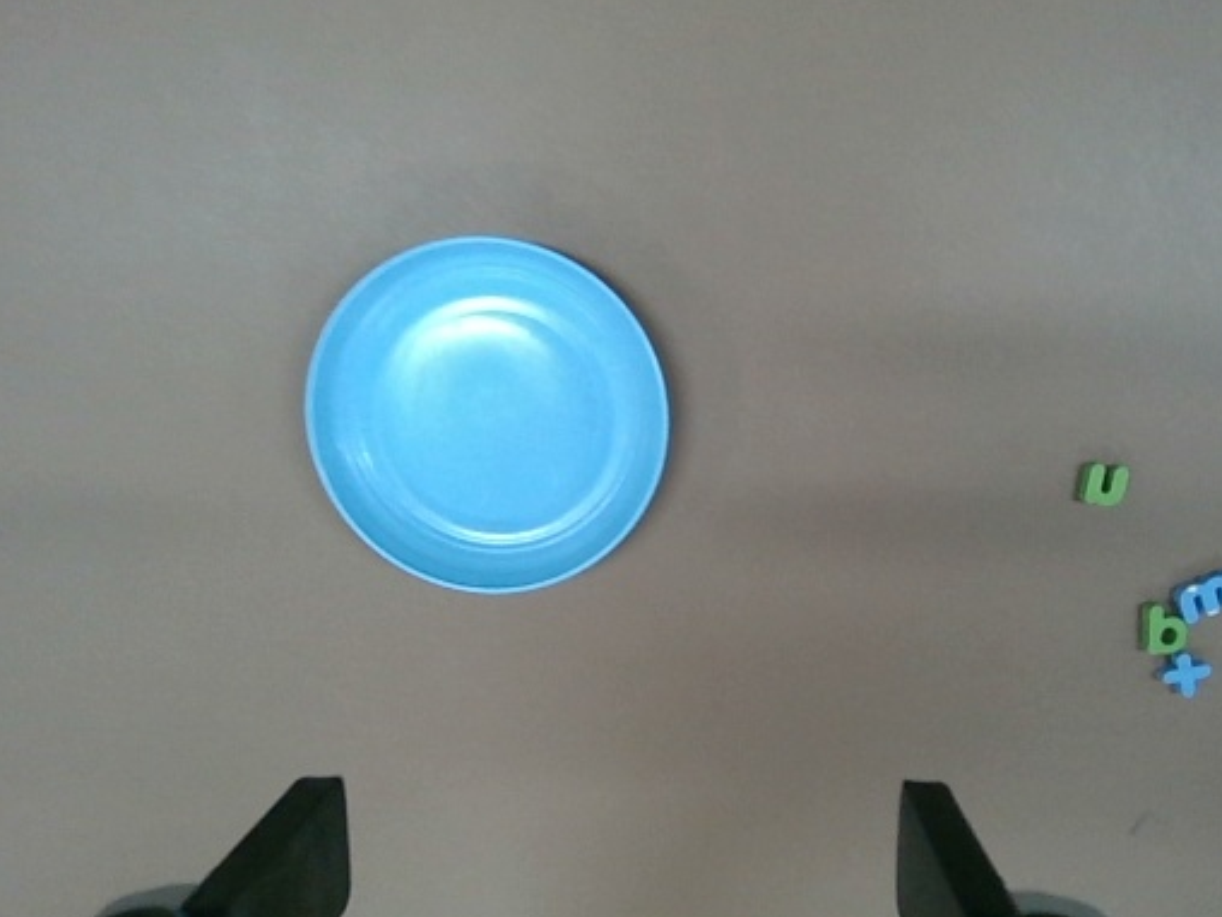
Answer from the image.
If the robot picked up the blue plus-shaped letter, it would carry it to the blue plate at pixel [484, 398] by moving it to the left in the frame.
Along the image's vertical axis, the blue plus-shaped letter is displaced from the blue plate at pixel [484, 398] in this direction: down.
